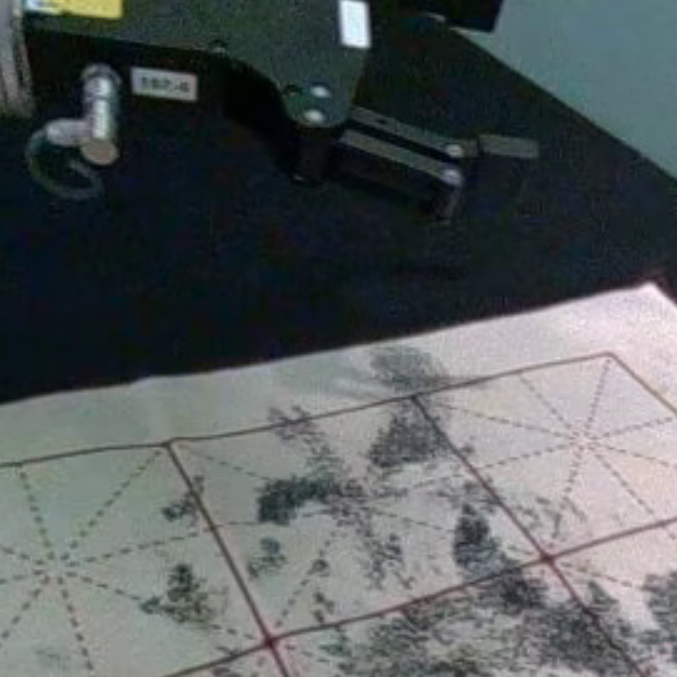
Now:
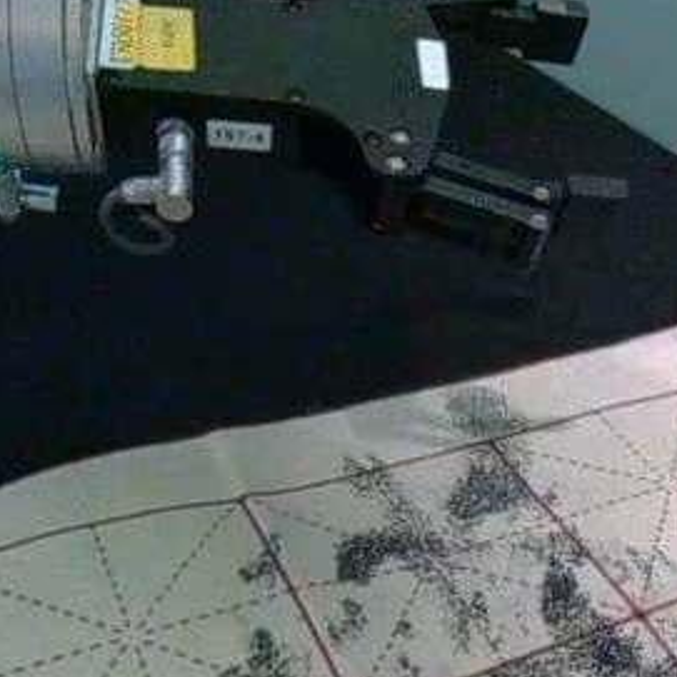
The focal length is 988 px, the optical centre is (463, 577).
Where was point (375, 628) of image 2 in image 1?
[293, 565]
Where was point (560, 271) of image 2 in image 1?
[481, 233]
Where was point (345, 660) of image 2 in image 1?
[262, 594]
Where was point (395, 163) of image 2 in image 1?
[314, 116]
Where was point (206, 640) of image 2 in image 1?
[127, 573]
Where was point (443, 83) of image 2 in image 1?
[362, 42]
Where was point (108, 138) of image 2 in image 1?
[35, 81]
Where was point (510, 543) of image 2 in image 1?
[427, 491]
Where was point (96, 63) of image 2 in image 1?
[23, 6]
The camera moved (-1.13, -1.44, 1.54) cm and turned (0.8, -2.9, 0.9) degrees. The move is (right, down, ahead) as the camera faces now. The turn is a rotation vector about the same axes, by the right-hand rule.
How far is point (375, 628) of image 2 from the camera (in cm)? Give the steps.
Match in image 1: (293, 565)
Lens distortion: small
Without the rotation = (293, 565) rotated by (-0.8, 2.9, -0.9) degrees = (344, 581)
Parallax in y = 581 − 628 = -47 px
Pixels from centre = 581 − 577 = 4 px
Depth = (focal length × move down − pixels from centre × move ahead) / parallax = (988 × (-1.44) − 4 × 1.54) / (-47) = (-1422.72 − 6.16) / (-47) = -1428.88 / (-47) = 30.4 cm
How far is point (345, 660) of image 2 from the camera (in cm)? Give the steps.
Match in image 1: (262, 594)
Lens distortion: small
Without the rotation = (262, 594) rotated by (-0.8, 2.9, -0.9) degrees = (314, 610)
Parallax in y = 610 − 660 = -50 px
Pixels from centre = 610 − 577 = 33 px
Depth = (focal length × move down − pixels from centre × move ahead) / parallax = (988 × (-1.44) − 33 × 1.54) / (-50) = (-1422.72 − 50.82) / (-50) = -1473.54 / (-50) = 29.5 cm
